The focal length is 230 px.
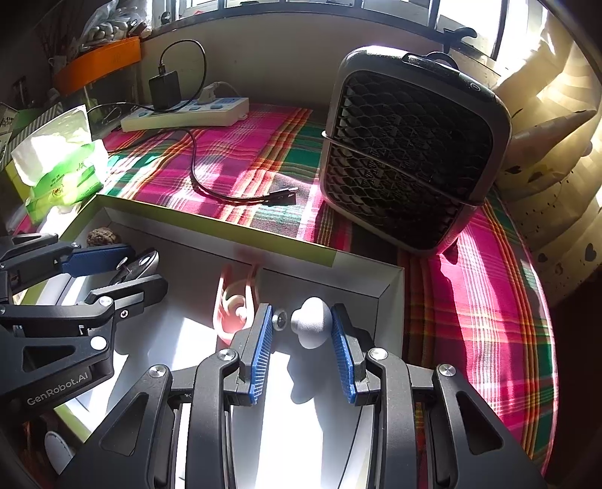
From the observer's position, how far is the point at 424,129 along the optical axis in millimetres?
98

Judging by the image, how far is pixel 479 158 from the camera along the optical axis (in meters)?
0.087

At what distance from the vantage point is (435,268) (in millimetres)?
161

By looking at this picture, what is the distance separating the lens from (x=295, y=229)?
170mm

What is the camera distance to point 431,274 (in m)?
0.157

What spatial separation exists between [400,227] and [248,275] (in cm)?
10.3

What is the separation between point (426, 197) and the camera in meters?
0.122

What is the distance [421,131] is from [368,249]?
0.090m

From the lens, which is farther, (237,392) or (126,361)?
(126,361)

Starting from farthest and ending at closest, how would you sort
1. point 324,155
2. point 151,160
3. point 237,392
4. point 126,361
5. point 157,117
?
point 157,117 > point 151,160 > point 324,155 > point 126,361 > point 237,392

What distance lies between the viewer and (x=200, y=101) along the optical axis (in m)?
0.291

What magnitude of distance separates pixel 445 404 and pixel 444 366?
20 millimetres

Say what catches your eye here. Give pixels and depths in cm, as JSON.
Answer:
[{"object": "grey fan heater", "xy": [410, 151], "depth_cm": 11.1}]

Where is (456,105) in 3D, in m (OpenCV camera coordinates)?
(0.079, -0.074, 0.079)

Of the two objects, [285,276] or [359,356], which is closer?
[359,356]

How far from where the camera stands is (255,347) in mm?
83

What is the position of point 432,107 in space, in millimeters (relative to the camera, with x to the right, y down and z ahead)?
(69, -75, 87)
